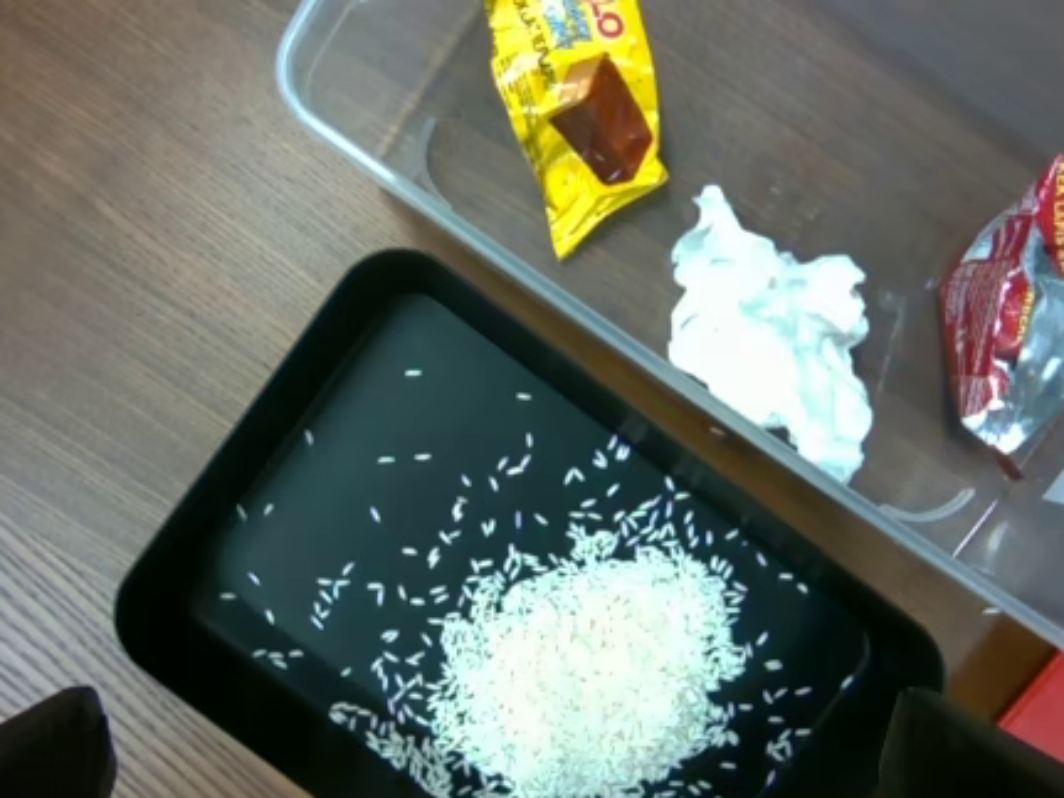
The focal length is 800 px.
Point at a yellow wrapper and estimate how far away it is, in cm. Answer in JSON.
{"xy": [556, 35], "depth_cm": 27.1}
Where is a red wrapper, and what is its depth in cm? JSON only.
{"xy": [1028, 285], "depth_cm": 27.7}
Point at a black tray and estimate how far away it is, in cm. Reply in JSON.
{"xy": [413, 374], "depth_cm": 33.0}
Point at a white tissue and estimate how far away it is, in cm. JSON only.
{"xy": [768, 312], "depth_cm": 29.6}
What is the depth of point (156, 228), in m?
0.332
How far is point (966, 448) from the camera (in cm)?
32.9
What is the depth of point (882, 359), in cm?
32.9
